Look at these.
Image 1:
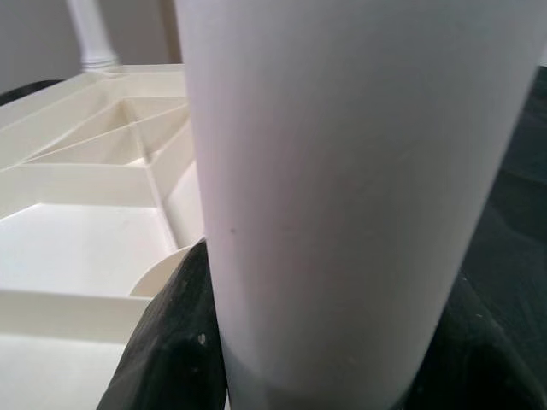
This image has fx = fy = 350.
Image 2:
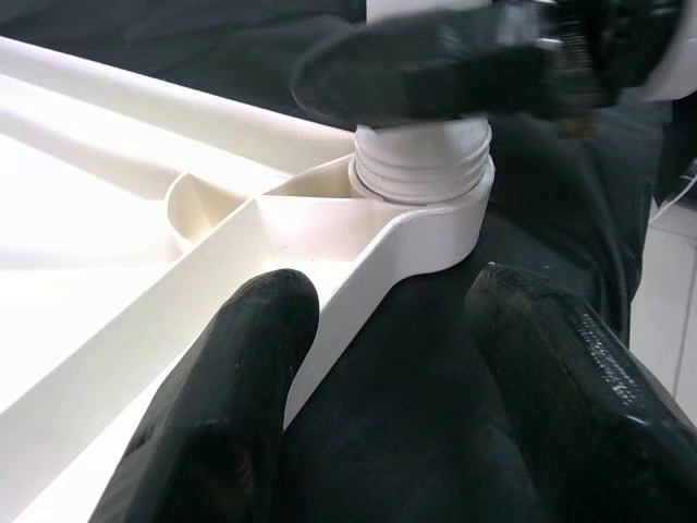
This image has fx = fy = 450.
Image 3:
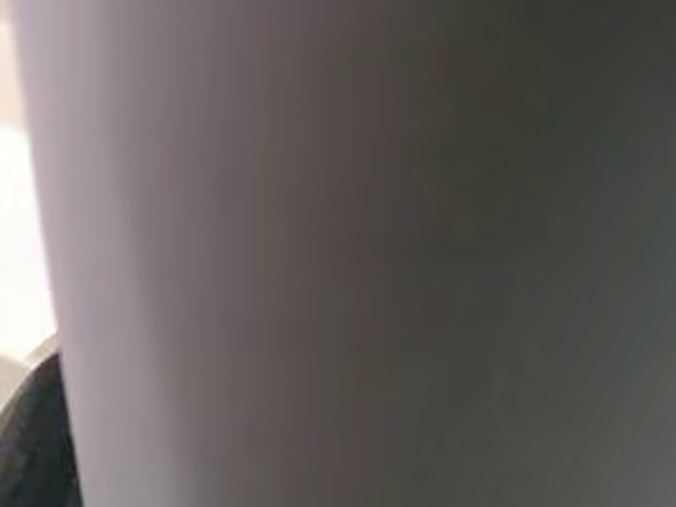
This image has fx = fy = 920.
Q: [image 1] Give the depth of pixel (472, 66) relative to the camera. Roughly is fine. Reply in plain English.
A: I'd estimate 2 inches.
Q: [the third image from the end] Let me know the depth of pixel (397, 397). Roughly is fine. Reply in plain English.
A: About 2 inches from the camera.
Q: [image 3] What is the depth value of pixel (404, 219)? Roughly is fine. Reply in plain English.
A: The depth is 2 inches.
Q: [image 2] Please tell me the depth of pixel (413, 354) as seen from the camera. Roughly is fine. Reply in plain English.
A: Looks like 6 inches.
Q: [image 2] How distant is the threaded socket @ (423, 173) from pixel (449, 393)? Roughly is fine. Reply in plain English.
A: Roughly 3 inches.
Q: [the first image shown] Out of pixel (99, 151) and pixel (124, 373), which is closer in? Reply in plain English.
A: Pixel (124, 373) is closer to the camera.
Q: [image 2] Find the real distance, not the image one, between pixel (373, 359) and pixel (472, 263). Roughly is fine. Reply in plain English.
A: It comes to 2 inches.
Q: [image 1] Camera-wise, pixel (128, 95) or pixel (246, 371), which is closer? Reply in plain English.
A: Pixel (246, 371) is nearer the lens.
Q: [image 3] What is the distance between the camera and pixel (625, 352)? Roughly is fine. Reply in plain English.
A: 2 inches, roughly.
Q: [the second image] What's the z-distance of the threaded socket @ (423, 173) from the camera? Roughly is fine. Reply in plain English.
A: It's about 6 inches away.
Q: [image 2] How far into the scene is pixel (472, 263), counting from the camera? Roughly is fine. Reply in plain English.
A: It's roughly 7 inches from the lens.
